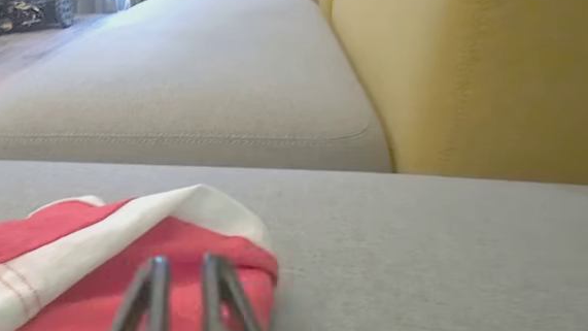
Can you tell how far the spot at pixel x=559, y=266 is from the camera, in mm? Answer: The spot at pixel x=559, y=266 sits about 306 millimetres away.
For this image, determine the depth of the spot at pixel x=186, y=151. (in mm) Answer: About 585 millimetres.
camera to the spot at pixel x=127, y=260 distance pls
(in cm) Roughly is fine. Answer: The spot at pixel x=127, y=260 sits about 20 centimetres away.
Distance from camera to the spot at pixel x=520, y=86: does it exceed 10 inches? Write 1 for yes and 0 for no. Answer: 1
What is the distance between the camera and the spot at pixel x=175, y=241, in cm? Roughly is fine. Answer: Maybe 21 centimetres.
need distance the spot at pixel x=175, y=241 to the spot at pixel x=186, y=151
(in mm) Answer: Around 383 millimetres, point to point.
